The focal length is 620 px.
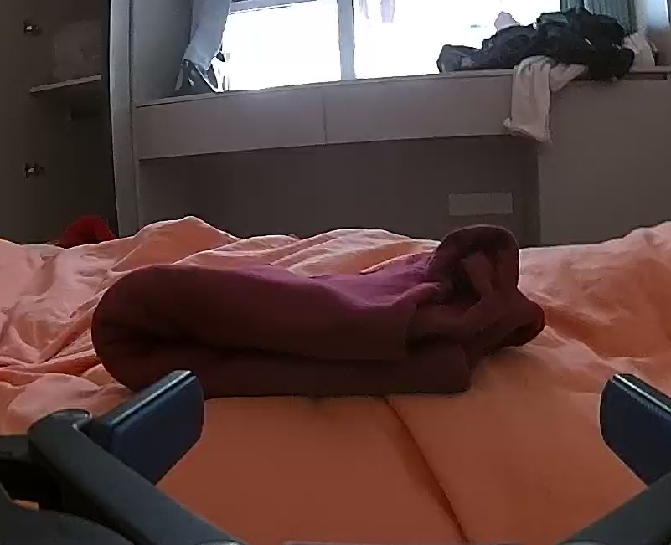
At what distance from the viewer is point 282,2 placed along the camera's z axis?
255.7cm

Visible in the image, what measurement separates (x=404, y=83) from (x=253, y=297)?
1730 mm

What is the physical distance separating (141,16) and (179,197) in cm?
71.6

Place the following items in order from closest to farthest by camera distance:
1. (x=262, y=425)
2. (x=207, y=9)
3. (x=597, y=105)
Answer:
(x=262, y=425) → (x=597, y=105) → (x=207, y=9)

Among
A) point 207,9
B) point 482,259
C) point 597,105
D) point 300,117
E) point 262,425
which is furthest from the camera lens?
point 207,9

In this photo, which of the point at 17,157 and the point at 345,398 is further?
the point at 17,157

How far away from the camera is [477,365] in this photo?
0.329 m

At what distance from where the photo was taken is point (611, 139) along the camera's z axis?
1.776 meters

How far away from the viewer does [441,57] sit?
2.010 metres

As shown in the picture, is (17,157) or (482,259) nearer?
(482,259)

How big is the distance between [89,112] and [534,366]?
2.665 meters

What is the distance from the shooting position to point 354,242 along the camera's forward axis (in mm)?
852

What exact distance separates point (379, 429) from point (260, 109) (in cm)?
185.0

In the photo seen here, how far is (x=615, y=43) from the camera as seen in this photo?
5.889ft

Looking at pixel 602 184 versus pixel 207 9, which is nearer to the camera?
pixel 602 184

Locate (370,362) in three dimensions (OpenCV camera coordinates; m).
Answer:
(0.017, 0.045, 0.307)

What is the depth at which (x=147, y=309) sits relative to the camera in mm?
322

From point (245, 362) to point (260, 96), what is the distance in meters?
1.812

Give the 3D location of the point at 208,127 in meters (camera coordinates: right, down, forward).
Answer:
(-0.441, -0.488, 2.059)

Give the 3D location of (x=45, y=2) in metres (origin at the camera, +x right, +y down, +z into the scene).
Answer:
(-1.238, -1.087, 2.213)

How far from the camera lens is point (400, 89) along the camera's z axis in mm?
1909

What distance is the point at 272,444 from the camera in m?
0.276

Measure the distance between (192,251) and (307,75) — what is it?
1.929 metres
